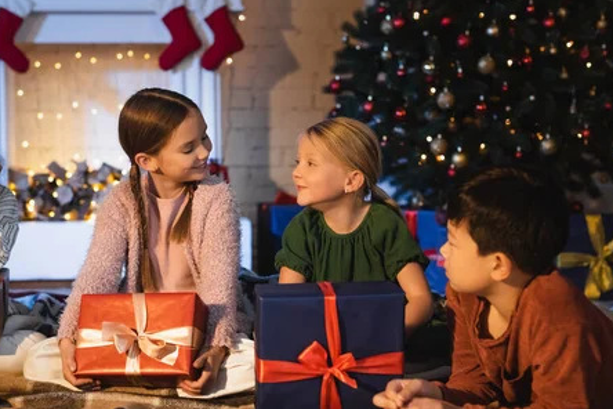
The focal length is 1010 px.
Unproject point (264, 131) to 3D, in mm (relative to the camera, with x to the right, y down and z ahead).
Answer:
(-226, -388, 5411)

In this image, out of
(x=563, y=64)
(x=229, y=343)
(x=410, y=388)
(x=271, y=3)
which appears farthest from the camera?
(x=271, y=3)

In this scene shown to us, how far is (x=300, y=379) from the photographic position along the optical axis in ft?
7.11

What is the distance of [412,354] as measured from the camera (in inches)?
109

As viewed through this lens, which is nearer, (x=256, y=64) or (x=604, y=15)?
(x=604, y=15)

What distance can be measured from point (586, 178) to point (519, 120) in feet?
1.37

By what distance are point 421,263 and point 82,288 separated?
2.89 ft

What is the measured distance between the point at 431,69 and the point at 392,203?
1629mm

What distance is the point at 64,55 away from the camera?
528cm

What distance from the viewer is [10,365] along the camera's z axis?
263 cm

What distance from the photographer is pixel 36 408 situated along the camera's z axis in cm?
233

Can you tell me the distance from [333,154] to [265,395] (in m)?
0.70

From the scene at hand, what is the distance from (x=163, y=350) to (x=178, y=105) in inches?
26.1

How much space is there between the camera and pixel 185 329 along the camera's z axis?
231cm

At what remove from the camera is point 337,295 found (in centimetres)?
214

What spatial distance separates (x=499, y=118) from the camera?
167 inches

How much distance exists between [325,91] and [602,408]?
269 cm

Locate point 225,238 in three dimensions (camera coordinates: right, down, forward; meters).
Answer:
(-0.21, 0.09, 2.62)

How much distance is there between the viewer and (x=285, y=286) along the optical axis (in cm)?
220

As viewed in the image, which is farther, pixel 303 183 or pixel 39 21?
pixel 39 21

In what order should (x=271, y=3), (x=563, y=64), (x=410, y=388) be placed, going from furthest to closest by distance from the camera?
(x=271, y=3), (x=563, y=64), (x=410, y=388)

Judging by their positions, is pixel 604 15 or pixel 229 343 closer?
pixel 229 343

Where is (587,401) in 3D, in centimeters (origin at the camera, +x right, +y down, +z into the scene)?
(57, 40, 208)
